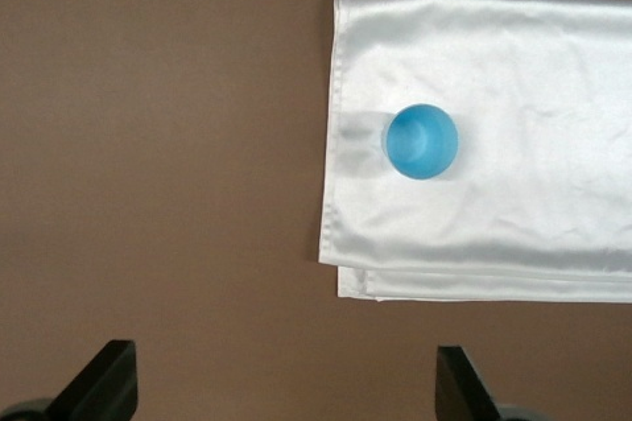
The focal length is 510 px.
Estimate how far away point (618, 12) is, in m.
0.581
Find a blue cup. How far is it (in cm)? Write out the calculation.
Pixel: (422, 136)
Endpoints: (422, 104), (422, 178)
Size in pixels = 178 - 104 = 74 px
Real size ~ 7.8 cm
Distance = focal length * real size / size in pixels = 510 * 7.8 / 74 = 53.8 cm
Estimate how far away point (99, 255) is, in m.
0.600
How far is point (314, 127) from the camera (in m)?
0.592
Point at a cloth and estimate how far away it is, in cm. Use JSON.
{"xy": [589, 186], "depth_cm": 60.3}
